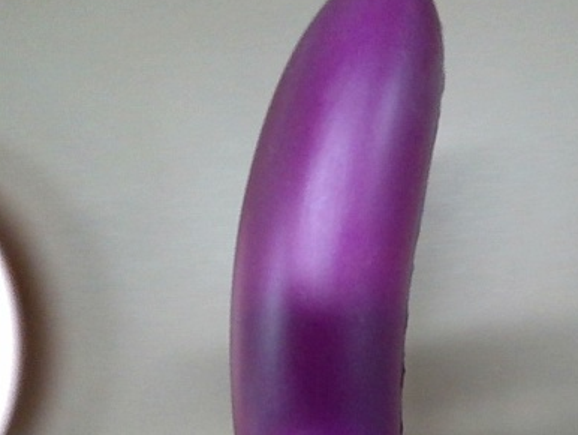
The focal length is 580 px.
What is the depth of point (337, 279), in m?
0.11
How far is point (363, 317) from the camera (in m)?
0.11
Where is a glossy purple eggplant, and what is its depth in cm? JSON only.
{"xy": [343, 156], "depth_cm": 10.3}
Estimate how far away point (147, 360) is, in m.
0.26
